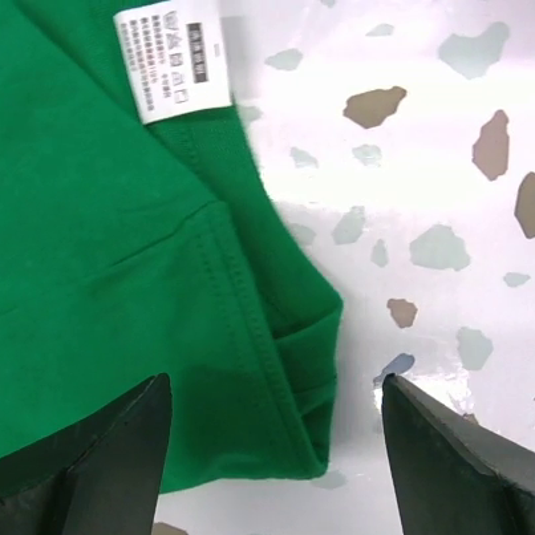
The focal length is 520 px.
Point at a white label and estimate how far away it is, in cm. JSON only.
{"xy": [173, 52], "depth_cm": 15.1}
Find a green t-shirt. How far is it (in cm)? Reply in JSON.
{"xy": [52, 251], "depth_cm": 15.9}
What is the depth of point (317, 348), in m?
0.166
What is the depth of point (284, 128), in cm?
16.0
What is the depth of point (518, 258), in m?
0.170
